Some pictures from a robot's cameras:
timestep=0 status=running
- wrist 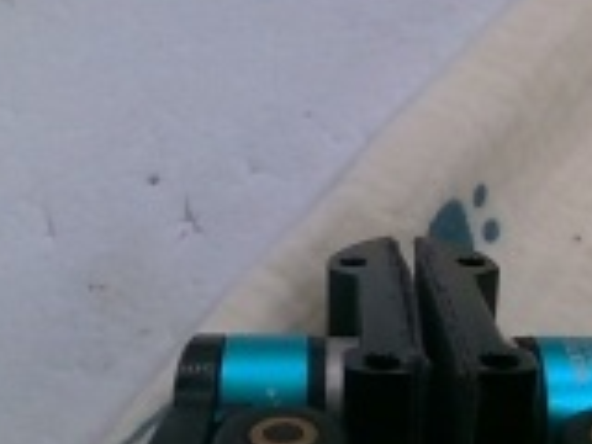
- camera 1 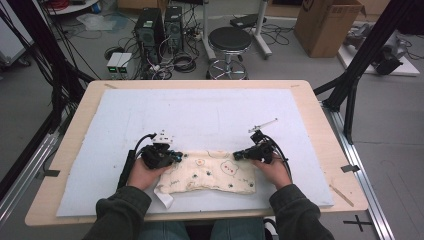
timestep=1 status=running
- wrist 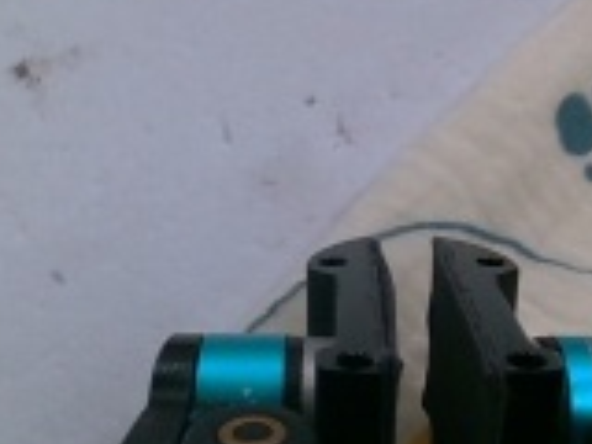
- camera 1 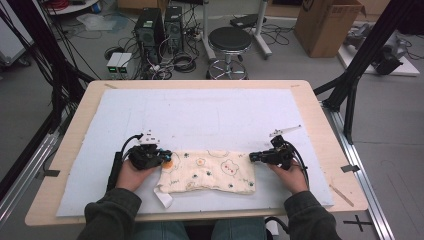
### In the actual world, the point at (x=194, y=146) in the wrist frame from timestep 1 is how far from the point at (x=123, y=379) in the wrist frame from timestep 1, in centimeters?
4.4

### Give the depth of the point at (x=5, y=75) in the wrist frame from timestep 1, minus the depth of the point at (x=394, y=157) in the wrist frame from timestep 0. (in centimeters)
3.3

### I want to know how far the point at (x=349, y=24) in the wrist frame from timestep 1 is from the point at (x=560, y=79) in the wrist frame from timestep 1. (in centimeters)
4.3

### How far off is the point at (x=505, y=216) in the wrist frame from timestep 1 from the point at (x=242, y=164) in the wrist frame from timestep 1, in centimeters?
4.6

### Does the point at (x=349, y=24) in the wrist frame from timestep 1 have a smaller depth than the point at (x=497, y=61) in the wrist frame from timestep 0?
Nope.

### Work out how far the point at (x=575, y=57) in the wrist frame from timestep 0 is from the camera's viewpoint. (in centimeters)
13.6

